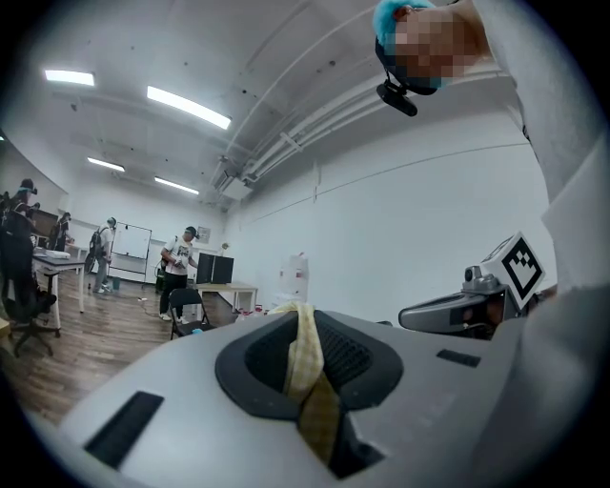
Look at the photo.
Measured from the camera, the surface at [314, 211] is 1.87 m away.
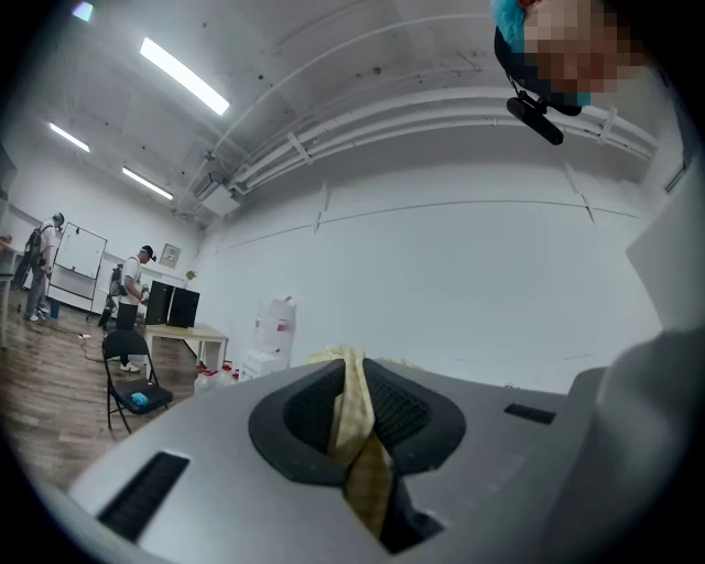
Measured from the camera, the surface at [289, 365] is 1.33 m away.
